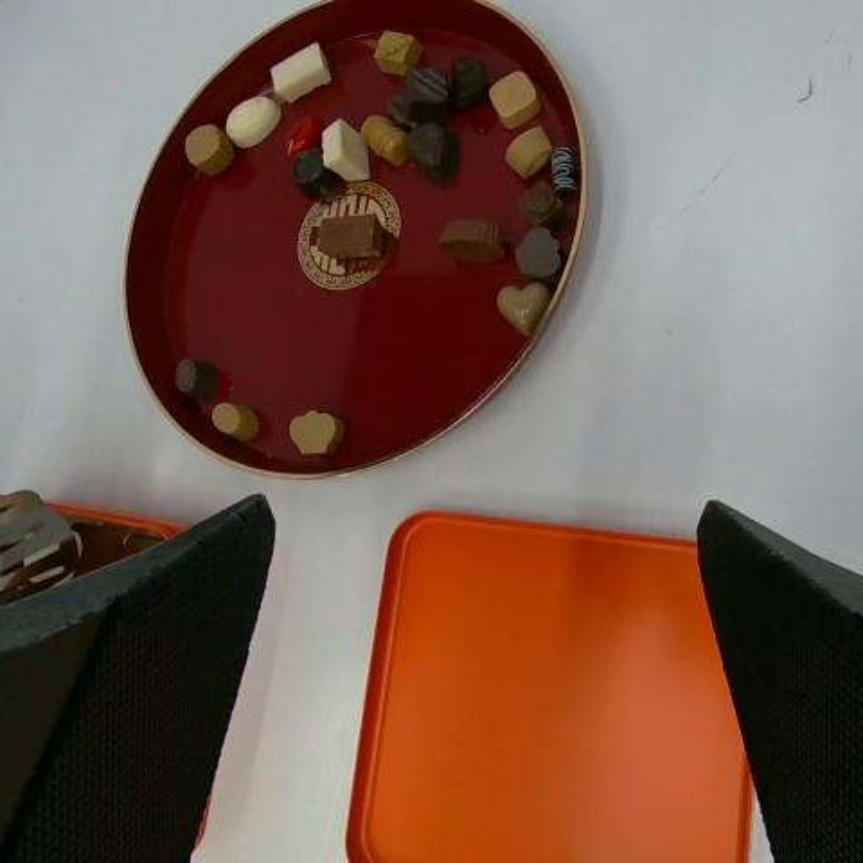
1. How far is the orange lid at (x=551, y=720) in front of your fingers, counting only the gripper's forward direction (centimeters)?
2.6
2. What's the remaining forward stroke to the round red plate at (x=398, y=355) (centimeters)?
20.3
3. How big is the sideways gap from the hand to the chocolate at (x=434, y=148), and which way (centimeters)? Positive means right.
-3.3
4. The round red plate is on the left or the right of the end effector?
left
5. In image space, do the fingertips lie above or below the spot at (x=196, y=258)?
below
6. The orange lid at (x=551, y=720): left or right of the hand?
right
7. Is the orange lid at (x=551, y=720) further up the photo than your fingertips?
no
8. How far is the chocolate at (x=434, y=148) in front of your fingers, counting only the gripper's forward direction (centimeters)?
29.2
